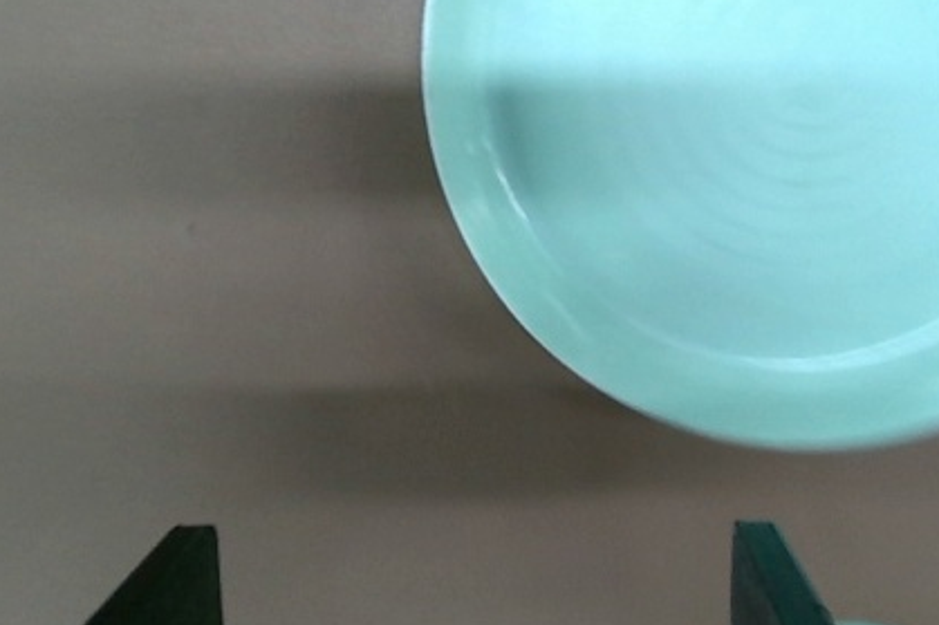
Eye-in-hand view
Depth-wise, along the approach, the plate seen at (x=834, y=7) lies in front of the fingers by forty-six millimetres.
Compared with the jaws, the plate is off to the right.
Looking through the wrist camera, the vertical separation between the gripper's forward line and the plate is one hundred six millimetres up.
